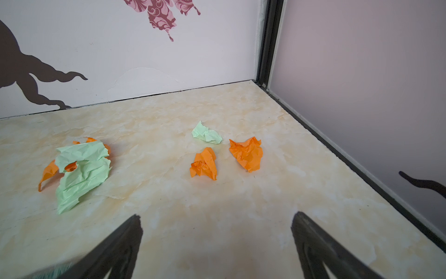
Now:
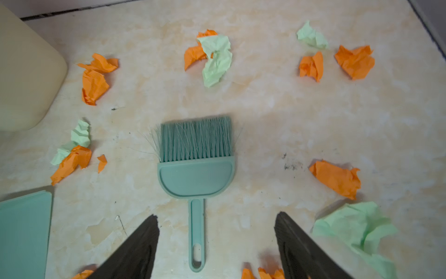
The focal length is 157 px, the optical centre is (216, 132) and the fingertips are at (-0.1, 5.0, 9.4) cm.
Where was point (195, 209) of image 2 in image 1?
out of view
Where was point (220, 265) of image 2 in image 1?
out of view
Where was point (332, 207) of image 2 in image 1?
out of view
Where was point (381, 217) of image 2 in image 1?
out of view
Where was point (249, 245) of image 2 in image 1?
out of view
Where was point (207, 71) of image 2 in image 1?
[66, 188]
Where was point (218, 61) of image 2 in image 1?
[88, 172]
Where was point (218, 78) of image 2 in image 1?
[78, 197]
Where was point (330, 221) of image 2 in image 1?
out of view
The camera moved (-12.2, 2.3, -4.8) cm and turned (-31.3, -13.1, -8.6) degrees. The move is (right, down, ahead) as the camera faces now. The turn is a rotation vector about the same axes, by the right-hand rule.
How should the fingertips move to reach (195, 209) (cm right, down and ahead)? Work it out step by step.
In image 1: out of view, so can't triangulate
Depth ≈ 22.4 cm
Right of the camera ≈ -3.0 cm
Down from the camera ≈ 10.3 cm
Offset = (right, down, depth) − fingertips = (-3.0, 10.3, 22.4) − (-0.1, 5.0, 9.4) = (-2.9, 5.3, 13.0) cm
Is that point where the fingertips would close? no
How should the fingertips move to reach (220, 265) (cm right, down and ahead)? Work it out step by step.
In image 1: out of view, so can't triangulate
Depth ≈ 19.9 cm
Right of the camera ≈ 0.5 cm
Down from the camera ≈ 15.8 cm
Offset = (right, down, depth) − fingertips = (0.5, 15.8, 19.9) − (-0.1, 5.0, 9.4) = (0.6, 10.8, 10.5) cm
Is that point where the fingertips would close? no
